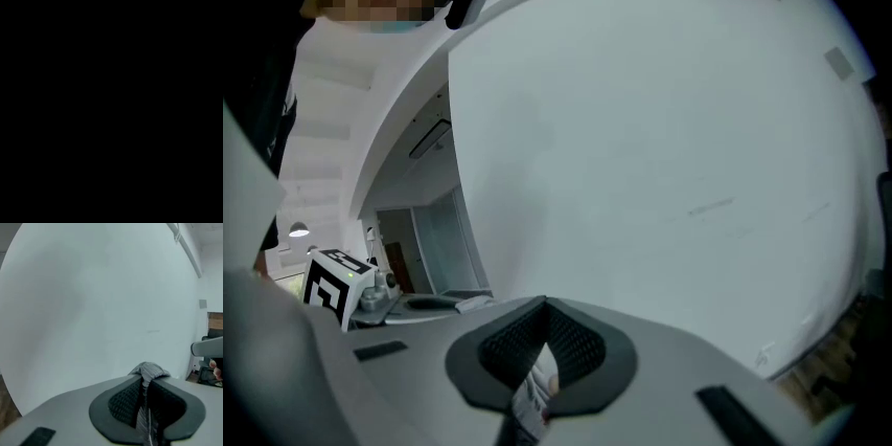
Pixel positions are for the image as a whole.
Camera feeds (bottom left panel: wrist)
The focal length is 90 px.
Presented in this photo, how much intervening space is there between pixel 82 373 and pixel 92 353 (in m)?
0.085

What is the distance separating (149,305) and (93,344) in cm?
36.2

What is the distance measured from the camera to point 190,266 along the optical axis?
2.743 ft

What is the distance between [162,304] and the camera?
0.557 meters

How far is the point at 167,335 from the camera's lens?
643mm

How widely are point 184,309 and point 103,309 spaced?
939mm

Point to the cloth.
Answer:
(146, 423)

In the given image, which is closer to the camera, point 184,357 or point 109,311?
point 109,311

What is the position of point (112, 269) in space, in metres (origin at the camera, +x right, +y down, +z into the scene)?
(-0.011, -0.265, 0.352)

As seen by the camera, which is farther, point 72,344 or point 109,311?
point 109,311

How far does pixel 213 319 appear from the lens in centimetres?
119.9

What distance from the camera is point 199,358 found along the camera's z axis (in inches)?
53.29

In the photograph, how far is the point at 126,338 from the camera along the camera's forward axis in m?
0.438

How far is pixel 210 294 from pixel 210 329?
2.878 ft

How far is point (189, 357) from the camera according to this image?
1.156 m

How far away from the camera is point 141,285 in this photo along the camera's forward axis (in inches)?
17.38

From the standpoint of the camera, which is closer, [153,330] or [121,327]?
[121,327]

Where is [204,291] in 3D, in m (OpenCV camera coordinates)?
(1.791, -0.893, 1.177)
